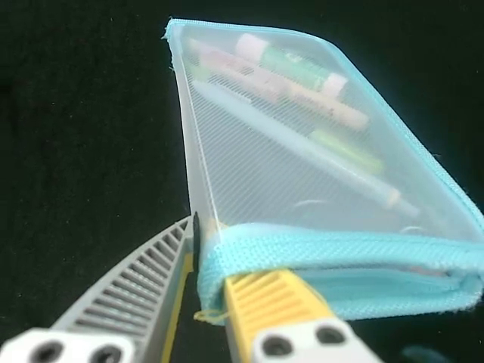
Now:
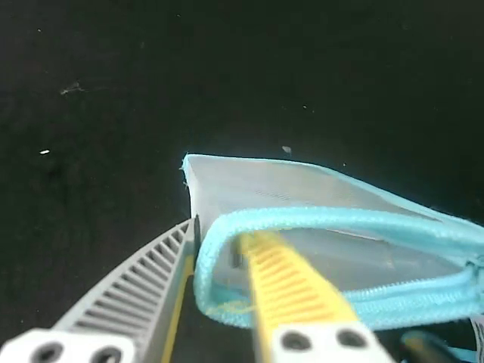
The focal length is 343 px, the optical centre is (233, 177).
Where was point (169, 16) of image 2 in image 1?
out of view
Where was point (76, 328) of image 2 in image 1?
on the gripper
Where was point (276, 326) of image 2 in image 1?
on the gripper
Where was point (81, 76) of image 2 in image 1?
out of view
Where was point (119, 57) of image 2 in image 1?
out of view
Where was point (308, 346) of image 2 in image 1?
on the gripper
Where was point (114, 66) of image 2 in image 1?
out of view
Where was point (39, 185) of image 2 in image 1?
out of view
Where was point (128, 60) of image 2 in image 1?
out of view
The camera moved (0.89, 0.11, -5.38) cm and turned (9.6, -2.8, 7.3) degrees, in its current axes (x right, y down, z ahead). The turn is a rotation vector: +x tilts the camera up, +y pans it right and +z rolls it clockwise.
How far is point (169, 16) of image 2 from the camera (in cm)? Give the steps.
Match in image 1: out of view, so can't triangulate
Estimated depth ≈ 38.1 cm
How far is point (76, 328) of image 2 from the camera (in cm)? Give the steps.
Match in image 1: it moves with the camera, so can't triangulate
Estimated depth ≈ 7.8 cm
